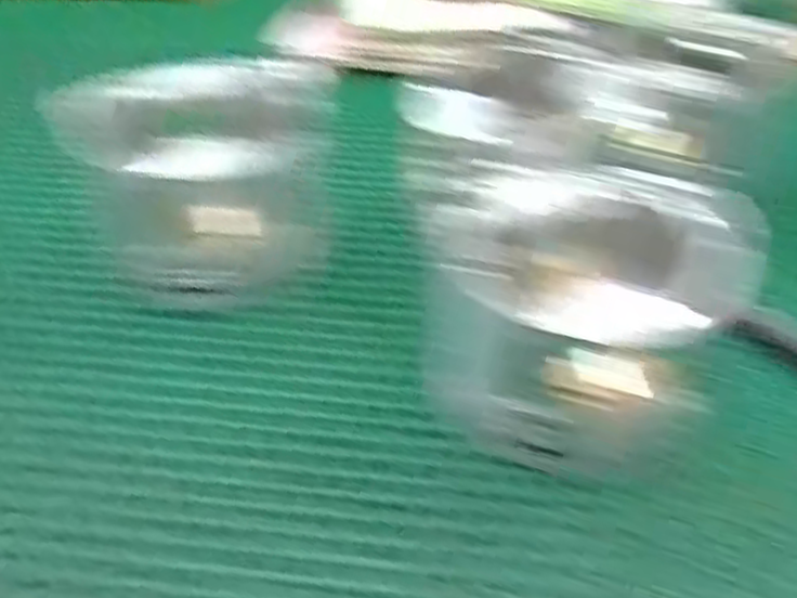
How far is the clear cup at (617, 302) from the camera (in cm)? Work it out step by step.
Edge pixels: (427, 280), (761, 280)
Physical span: about 14.7 cm
Apparent span = 761 - 427 = 334 px
Focal length: about 850 px
Distance = focal length * physical span / apparent span = 850 * 14.7 / 334 = 37.4 cm
